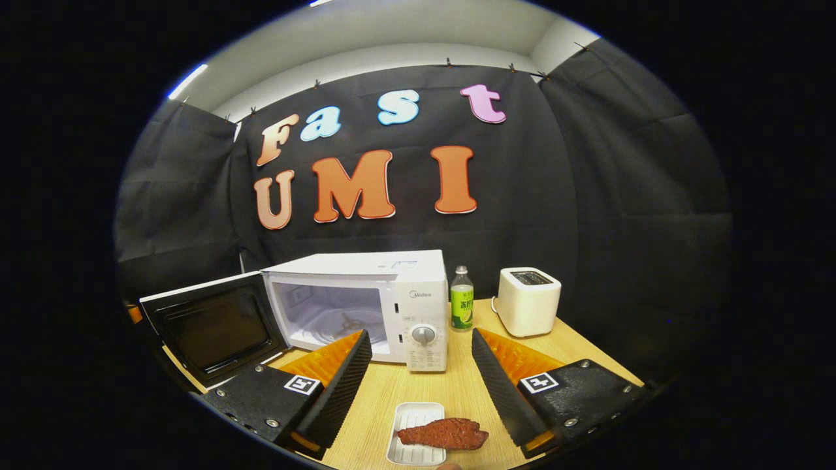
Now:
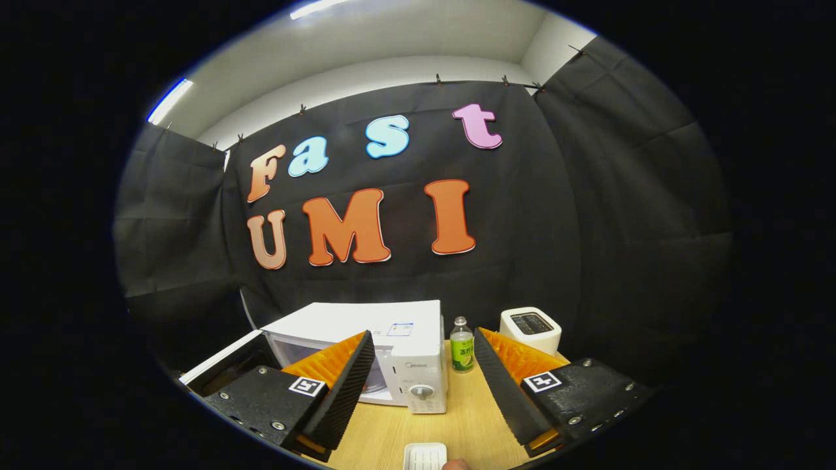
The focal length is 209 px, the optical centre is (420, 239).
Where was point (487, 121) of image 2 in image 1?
[492, 100]
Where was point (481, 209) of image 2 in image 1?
[483, 175]
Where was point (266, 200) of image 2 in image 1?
[276, 162]
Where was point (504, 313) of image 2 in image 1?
[504, 270]
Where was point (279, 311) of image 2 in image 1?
hidden
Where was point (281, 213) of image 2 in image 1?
[290, 173]
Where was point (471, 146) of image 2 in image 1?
[477, 120]
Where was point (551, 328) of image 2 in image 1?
[551, 282]
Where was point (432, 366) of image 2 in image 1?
[436, 295]
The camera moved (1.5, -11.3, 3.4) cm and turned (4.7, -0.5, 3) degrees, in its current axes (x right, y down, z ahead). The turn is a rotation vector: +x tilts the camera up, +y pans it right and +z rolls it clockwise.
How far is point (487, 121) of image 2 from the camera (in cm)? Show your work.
Match in image 1: (492, 100)
Lens distortion: too large to triangulate
Depth ≈ 77.5 cm
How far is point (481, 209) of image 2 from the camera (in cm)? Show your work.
Match in image 1: (483, 175)
Lens distortion: too large to triangulate
Depth ≈ 77.3 cm
